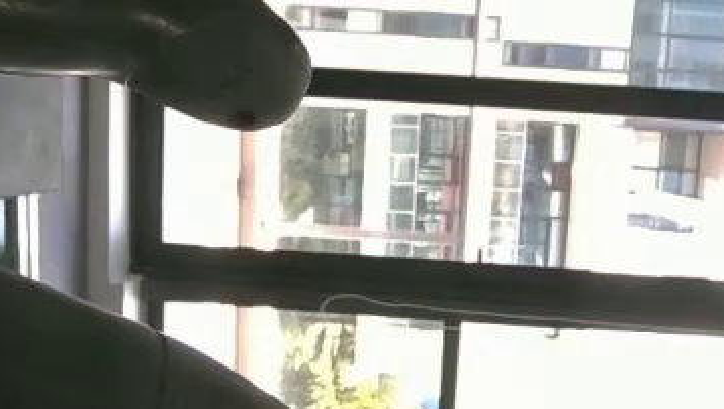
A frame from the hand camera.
lens-to-point (350,100) distance:
8.6ft.
lens-to-point (490,126) distance:
8.3ft.
lens-to-point (722,389) distance:
8.0ft.
lens-to-point (591,21) distance:
8.1ft.
lens-to-point (195,314) distance:
9.0ft.
lens-to-point (666,361) distance:
8.1ft.
